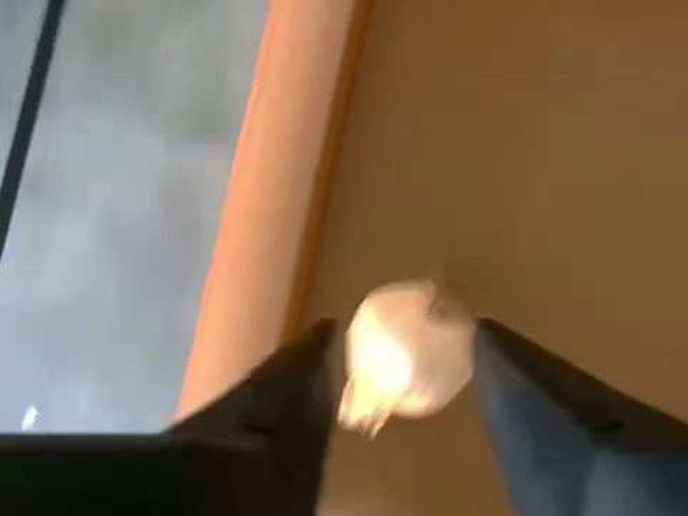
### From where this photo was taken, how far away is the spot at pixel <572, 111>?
around 17.5 centimeters

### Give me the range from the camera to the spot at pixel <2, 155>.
around 141.4 centimeters

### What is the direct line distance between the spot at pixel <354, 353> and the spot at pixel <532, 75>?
around 12.9 centimeters

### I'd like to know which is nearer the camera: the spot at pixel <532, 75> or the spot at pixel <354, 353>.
the spot at pixel <354, 353>

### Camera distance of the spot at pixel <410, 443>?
around 18.5 centimeters

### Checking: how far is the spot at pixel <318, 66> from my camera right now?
around 19.3 centimeters

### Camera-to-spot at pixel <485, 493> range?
around 17.5 centimeters

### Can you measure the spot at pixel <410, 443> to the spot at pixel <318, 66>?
around 15.8 centimeters

